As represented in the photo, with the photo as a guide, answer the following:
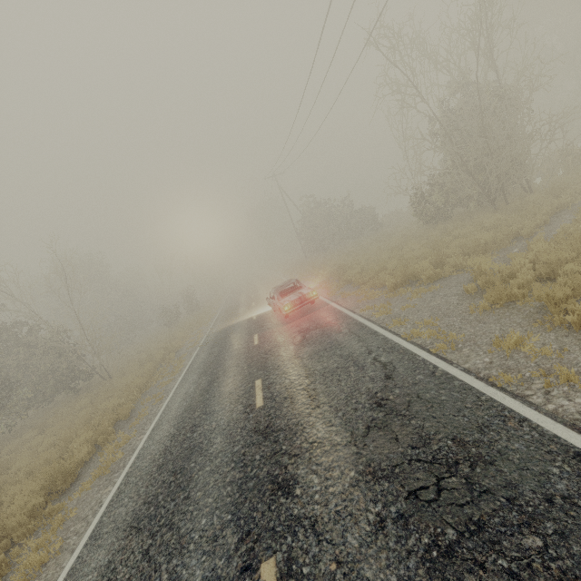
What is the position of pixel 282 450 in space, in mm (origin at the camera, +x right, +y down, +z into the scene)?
(-131, 2715, 4922)

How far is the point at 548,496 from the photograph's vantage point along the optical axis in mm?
2750

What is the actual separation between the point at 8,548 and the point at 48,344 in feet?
50.6

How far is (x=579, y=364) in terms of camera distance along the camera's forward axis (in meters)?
4.24

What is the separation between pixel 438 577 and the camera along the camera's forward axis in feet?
8.23

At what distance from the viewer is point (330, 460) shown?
4258mm

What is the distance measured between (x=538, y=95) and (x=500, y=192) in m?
32.1

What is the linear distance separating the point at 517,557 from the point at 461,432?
1.47 meters

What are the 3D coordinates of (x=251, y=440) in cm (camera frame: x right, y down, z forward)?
(-76, 290, 560)

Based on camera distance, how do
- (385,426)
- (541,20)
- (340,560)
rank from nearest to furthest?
(340,560), (385,426), (541,20)

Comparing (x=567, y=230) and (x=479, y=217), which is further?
(x=479, y=217)

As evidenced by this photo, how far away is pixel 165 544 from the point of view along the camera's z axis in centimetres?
420

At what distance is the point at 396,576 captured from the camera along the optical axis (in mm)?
2639

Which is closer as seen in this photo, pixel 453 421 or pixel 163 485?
pixel 453 421

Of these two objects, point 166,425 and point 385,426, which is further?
point 166,425

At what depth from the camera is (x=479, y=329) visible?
6180 mm

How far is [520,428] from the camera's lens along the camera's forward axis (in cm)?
354

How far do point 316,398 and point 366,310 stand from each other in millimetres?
5193

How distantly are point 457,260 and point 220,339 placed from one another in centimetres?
1170

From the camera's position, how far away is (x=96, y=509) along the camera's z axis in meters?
6.21

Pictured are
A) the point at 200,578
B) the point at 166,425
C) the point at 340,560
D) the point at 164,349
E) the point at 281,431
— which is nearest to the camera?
the point at 340,560

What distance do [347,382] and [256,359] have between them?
14.8 feet
